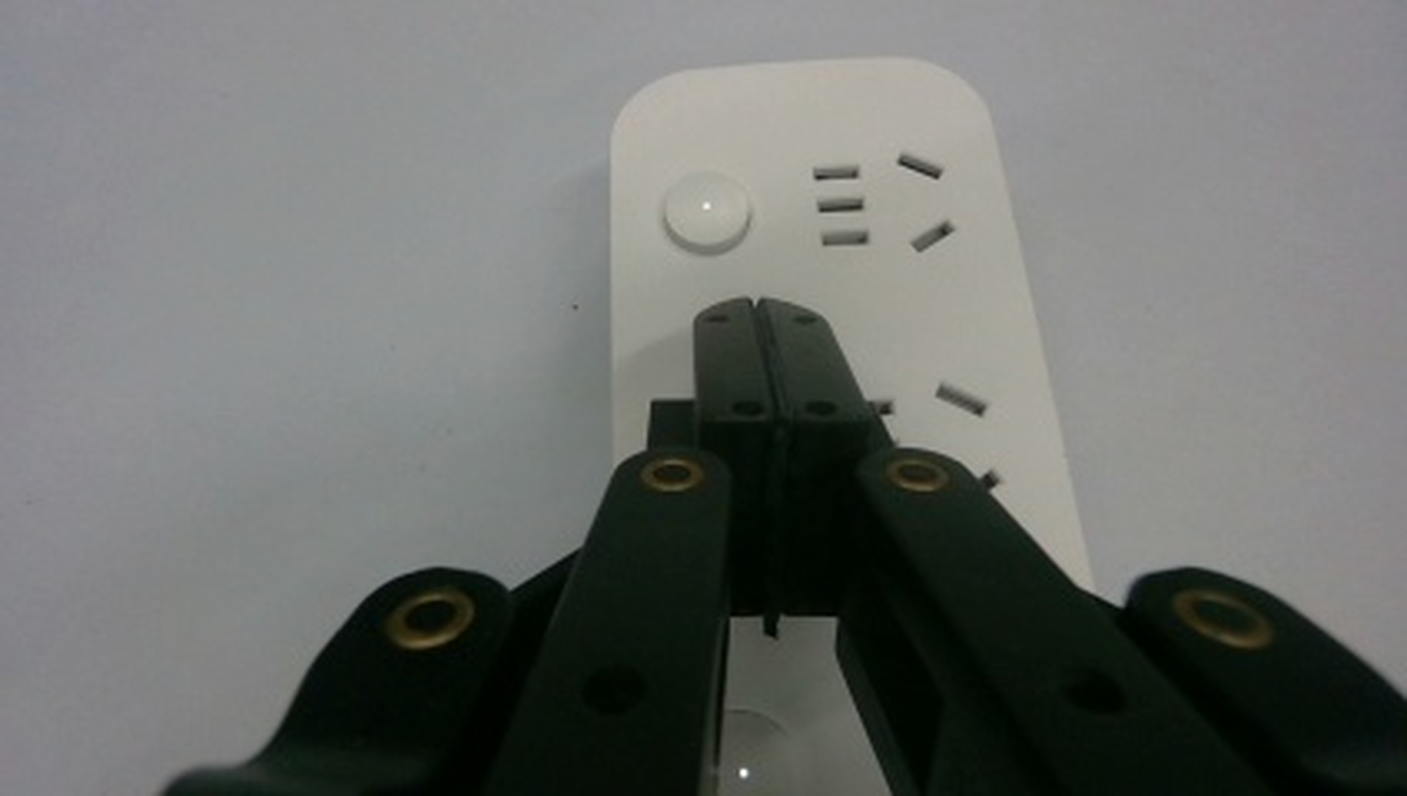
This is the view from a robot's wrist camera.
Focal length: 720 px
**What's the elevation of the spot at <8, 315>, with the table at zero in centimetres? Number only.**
0.0

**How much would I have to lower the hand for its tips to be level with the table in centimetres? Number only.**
3.9

